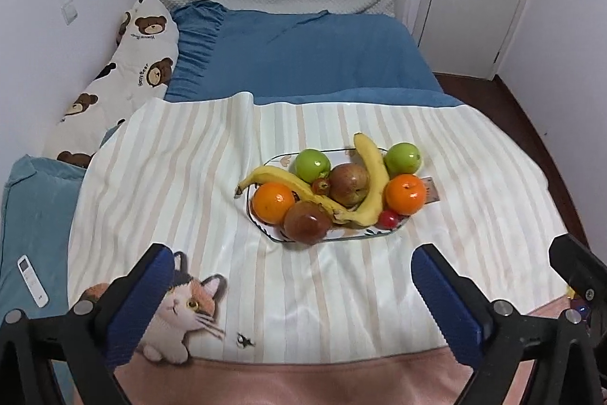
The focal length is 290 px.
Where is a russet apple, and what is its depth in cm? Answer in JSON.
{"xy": [349, 183], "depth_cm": 41.0}
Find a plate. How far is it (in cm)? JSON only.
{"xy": [355, 233], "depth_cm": 41.3}
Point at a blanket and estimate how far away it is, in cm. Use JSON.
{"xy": [289, 399], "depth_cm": 26.5}
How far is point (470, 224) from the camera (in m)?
0.38
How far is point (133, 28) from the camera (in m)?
1.10
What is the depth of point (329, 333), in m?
0.32
